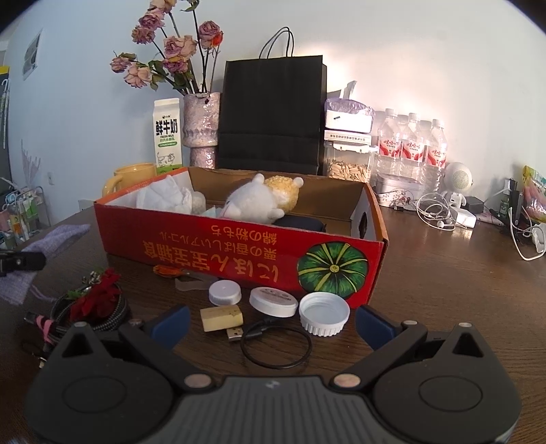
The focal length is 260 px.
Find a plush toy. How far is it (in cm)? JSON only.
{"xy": [285, 188], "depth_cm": 31.4}
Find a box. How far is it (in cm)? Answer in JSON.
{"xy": [340, 261], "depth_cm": 19.9}
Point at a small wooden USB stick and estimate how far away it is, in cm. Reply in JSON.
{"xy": [224, 316], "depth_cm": 18.5}
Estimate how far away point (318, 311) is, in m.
0.20
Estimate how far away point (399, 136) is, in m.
0.53
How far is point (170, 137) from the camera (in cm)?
57.8
